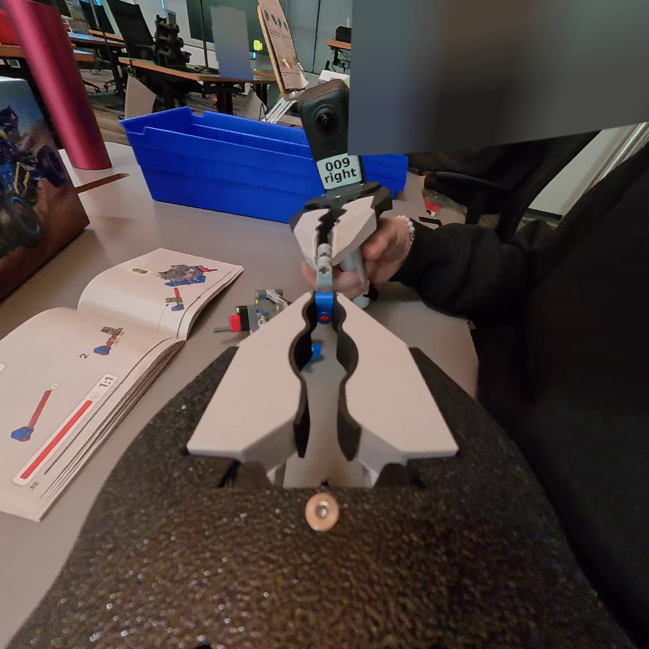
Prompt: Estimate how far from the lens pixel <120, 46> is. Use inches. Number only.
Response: 127.2

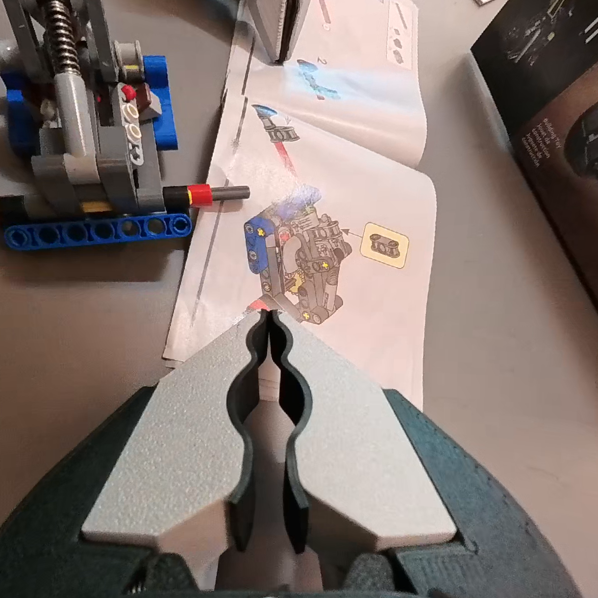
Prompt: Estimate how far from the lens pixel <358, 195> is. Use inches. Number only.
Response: 7.8

